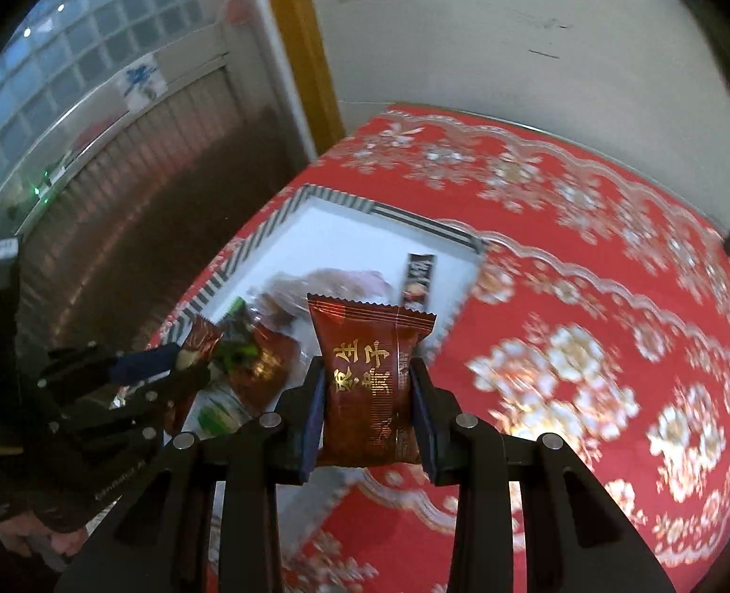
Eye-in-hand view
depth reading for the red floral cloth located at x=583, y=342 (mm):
211
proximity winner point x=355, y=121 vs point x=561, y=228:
point x=561, y=228
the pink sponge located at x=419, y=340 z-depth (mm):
No pink sponge visible.
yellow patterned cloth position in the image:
No yellow patterned cloth visible.
